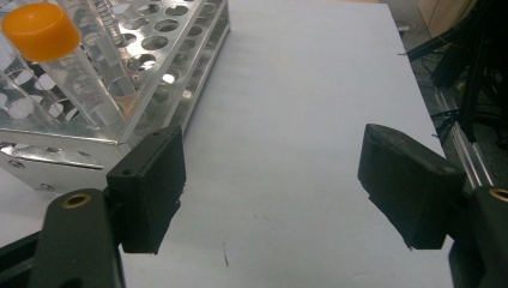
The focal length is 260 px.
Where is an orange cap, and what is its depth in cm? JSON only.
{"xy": [40, 30], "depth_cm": 9.0}
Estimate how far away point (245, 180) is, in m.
0.20
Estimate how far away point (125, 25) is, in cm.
19.6
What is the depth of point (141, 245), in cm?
7.2
